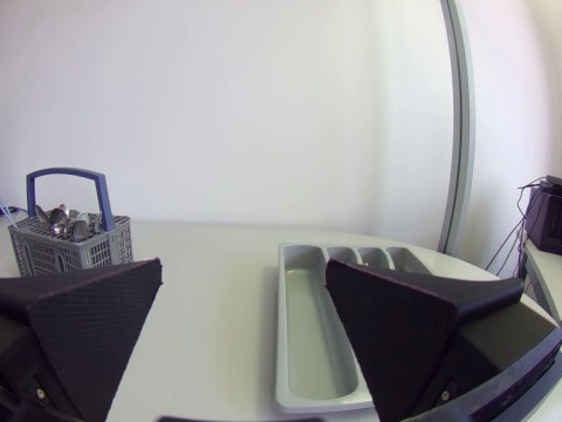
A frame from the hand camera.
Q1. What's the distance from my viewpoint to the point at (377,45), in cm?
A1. 71.7 cm.

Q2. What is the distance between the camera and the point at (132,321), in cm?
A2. 7.9 cm.

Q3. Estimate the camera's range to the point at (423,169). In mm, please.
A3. 834 mm.

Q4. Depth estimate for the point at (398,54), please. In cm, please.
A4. 72.9 cm.

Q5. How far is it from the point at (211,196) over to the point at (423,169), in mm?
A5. 723 mm.

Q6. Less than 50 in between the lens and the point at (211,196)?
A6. Yes.

